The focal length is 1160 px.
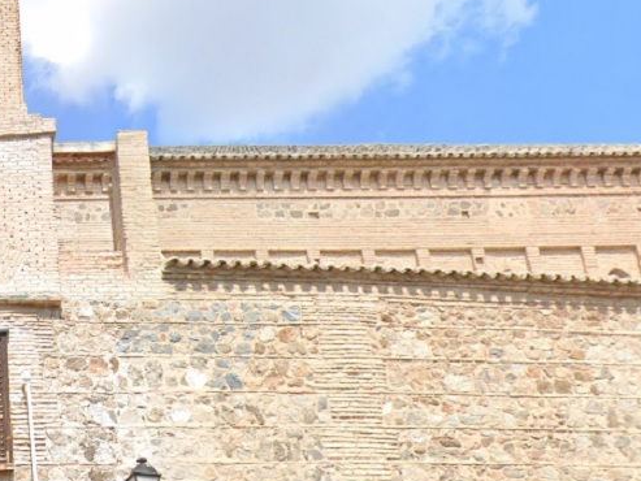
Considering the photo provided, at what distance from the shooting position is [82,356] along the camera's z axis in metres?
10.6

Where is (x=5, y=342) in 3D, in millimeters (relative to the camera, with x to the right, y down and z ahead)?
(-2908, 942, 10504)

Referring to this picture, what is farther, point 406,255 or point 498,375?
point 406,255

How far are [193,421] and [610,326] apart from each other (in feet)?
14.8

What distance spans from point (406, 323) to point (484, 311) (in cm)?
86

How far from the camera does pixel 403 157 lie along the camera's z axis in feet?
60.3

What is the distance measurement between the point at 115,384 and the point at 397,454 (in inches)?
107

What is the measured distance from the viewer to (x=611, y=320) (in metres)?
12.2

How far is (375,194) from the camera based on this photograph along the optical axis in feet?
60.1

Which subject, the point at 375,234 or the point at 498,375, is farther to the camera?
the point at 375,234

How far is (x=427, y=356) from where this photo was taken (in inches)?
448

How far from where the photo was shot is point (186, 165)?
57.6 ft

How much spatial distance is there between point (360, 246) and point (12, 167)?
7564 mm

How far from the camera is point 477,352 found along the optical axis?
11559mm

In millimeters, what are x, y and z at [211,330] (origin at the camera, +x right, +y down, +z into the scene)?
(-1045, 863, 10989)

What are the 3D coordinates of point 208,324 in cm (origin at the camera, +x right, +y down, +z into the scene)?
(-107, 80, 1101)

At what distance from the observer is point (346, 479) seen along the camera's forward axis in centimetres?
1059

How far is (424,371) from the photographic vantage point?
1131cm

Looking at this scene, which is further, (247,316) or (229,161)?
(229,161)

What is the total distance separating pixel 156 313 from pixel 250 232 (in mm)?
6742

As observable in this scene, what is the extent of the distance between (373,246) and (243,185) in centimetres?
221
